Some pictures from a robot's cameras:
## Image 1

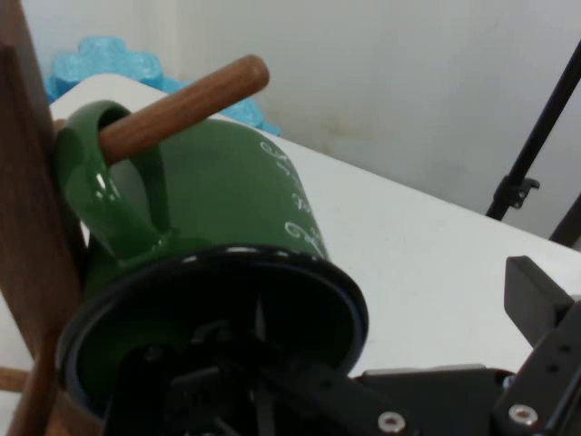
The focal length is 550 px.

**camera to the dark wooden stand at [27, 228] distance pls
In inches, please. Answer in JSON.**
{"estimate_in": 5.8}

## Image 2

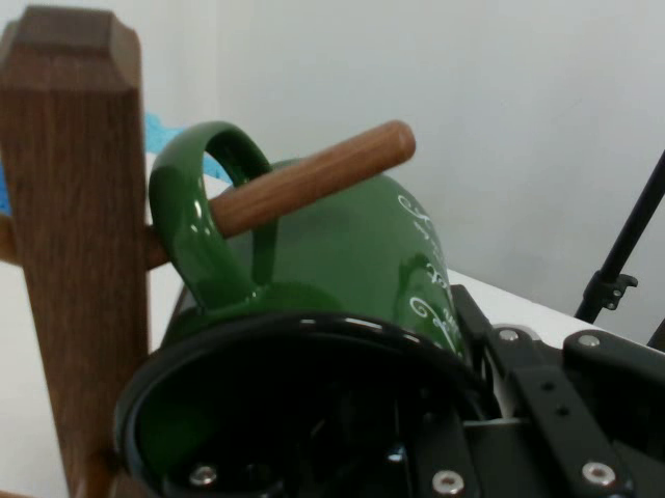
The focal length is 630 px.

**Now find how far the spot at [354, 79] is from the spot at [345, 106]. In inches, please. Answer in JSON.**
{"estimate_in": 1.8}

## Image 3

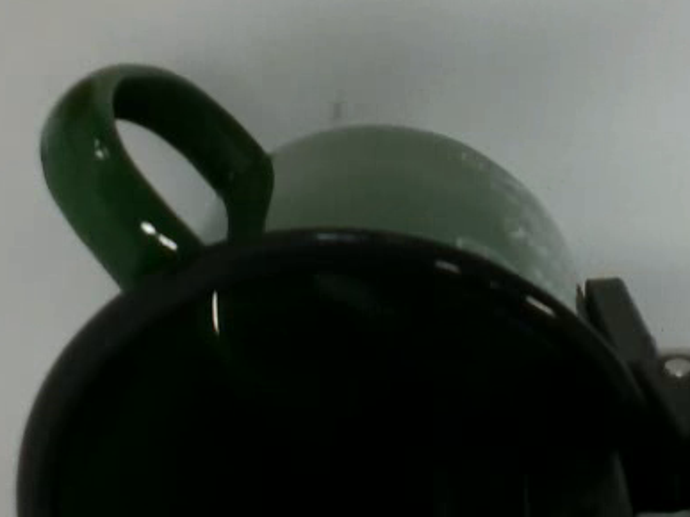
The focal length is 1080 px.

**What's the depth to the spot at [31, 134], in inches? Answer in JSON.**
{"estimate_in": 11.5}

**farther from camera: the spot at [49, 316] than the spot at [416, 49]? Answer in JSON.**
{"estimate": true}

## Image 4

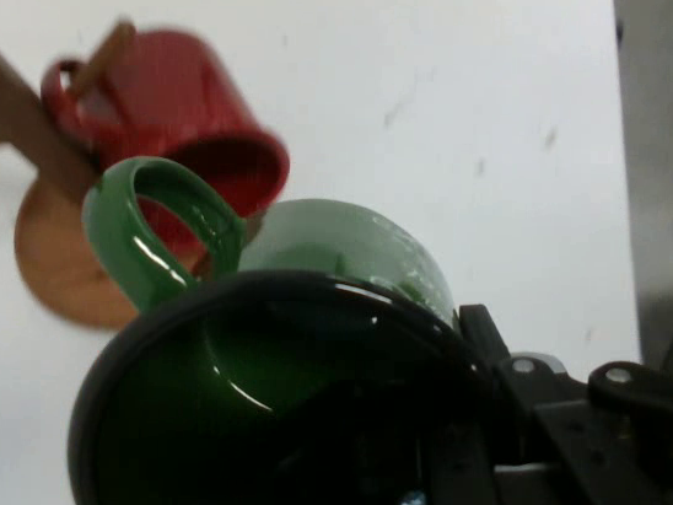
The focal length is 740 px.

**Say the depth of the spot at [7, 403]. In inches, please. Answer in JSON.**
{"estimate_in": 17.5}

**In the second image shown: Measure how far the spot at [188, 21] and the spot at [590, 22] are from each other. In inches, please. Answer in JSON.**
{"estimate_in": 20.4}

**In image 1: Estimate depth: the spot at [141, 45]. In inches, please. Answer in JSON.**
{"estimate_in": 36.1}

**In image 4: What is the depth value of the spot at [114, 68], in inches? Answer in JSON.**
{"estimate_in": 14.4}

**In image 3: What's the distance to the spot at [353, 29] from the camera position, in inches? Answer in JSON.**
{"estimate_in": 10.4}

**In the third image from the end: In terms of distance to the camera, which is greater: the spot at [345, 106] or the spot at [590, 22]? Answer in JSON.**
{"estimate": "spot at [345, 106]"}

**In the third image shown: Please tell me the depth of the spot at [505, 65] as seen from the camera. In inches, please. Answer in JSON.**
{"estimate_in": 10.1}

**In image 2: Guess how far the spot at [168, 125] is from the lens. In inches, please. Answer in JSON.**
{"estimate_in": 36.0}

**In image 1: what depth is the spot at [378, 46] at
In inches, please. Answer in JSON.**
{"estimate_in": 35.2}

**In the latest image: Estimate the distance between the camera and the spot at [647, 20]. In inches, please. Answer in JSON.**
{"estimate_in": 56.5}

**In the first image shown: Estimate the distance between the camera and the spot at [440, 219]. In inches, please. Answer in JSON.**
{"estimate_in": 20.5}

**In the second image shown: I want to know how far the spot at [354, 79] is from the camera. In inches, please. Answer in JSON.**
{"estimate_in": 35.8}

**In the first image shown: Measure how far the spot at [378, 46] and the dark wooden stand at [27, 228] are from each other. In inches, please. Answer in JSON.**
{"estimate_in": 32.4}

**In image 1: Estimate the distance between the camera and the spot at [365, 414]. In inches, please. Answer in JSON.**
{"estimate_in": 3.8}

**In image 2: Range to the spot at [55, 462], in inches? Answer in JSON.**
{"estimate_in": 14.6}

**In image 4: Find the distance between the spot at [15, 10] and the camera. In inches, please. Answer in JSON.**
{"estimate_in": 21.9}

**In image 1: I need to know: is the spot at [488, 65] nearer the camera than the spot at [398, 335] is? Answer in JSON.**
{"estimate": false}

